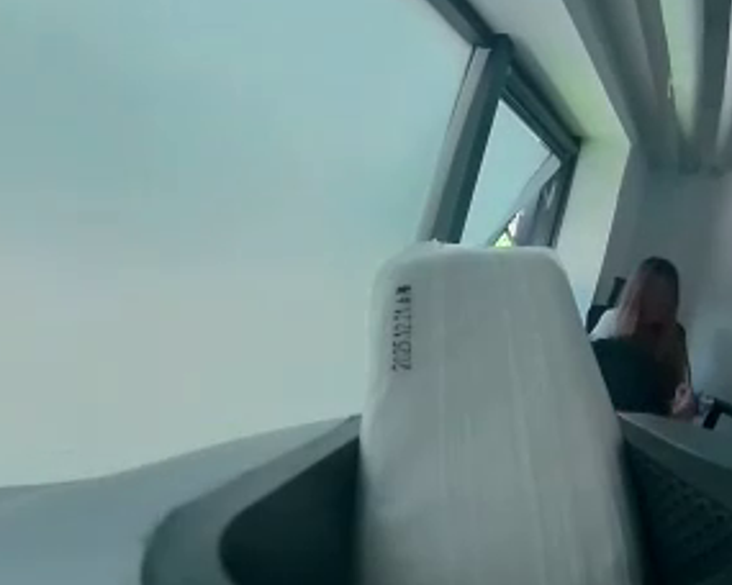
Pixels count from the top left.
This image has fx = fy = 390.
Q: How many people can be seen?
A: One person can be seen.
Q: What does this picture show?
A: A smooth, whitish object with a date stamped on it stands close to the camera, with slanted windows and someone with long hair sitting in the background.
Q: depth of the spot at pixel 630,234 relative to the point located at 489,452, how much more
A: 1899 millimeters
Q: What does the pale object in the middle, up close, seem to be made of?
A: It seems to be made of plastic.
